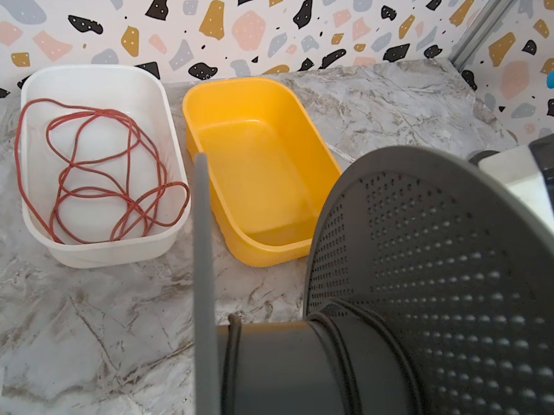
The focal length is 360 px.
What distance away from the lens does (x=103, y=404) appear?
0.302 meters

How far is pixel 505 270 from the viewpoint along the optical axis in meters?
0.080

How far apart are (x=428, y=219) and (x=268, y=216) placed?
1.230 feet

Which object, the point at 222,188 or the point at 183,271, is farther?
the point at 222,188

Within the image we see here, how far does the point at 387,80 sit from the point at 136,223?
1.769ft

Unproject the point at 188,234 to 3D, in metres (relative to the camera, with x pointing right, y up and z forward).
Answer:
(-0.108, -0.032, 0.427)

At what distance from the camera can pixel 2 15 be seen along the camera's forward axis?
40.8 centimetres

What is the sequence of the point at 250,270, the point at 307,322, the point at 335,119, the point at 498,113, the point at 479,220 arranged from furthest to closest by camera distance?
the point at 498,113
the point at 335,119
the point at 250,270
the point at 307,322
the point at 479,220

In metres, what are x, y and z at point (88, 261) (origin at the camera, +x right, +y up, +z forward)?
(-0.193, -0.052, 0.345)

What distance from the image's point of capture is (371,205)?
0.450 ft

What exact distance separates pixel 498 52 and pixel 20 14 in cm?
83.2

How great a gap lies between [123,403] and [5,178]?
0.927ft

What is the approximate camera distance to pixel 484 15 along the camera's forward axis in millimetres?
812

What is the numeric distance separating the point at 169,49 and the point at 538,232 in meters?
0.562

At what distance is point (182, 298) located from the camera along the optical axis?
384mm

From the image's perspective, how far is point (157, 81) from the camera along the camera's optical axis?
458mm

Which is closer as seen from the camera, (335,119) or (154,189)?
(154,189)

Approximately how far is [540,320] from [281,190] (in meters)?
0.439

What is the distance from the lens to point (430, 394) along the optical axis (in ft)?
0.331

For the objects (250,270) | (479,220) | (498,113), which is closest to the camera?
(479,220)

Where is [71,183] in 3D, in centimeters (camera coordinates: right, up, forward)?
(-24.6, 2.6, 40.9)

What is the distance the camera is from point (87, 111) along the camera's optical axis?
0.467 m

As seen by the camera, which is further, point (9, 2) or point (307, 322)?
point (9, 2)
